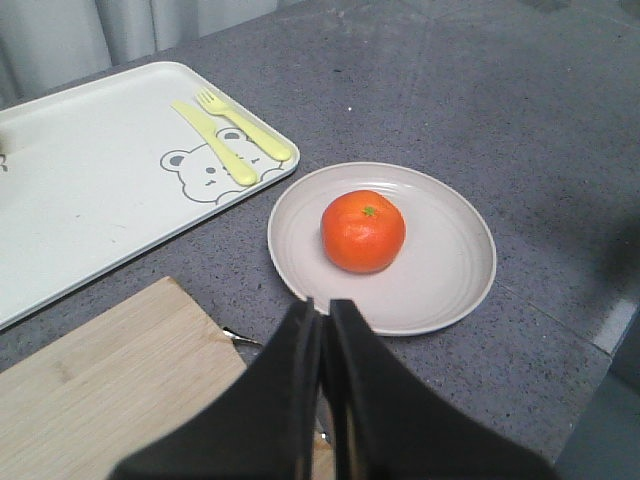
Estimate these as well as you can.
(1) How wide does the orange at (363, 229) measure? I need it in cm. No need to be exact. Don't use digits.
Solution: seven centimetres
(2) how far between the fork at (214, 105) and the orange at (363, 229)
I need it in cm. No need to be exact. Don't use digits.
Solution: twenty-eight centimetres
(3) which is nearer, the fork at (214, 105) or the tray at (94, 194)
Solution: the tray
